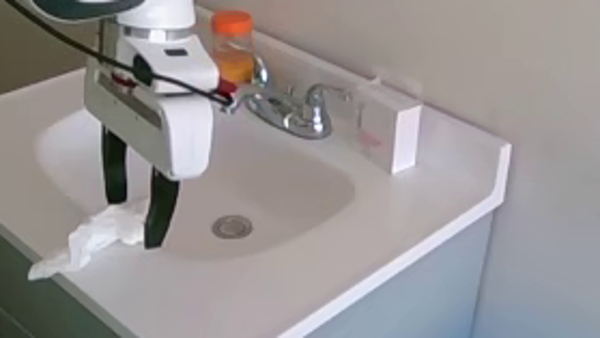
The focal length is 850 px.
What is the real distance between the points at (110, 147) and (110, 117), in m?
0.04
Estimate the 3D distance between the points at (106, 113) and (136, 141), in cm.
6.7
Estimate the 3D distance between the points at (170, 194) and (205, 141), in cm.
8.2
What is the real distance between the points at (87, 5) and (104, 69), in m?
0.16
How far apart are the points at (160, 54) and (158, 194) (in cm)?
13.8
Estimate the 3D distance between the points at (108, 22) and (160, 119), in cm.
9.8
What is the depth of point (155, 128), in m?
0.78
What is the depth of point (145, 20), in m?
0.75
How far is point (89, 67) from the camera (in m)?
0.87
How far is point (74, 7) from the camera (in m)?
0.69
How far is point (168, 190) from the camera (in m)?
0.82
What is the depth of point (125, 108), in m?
0.82
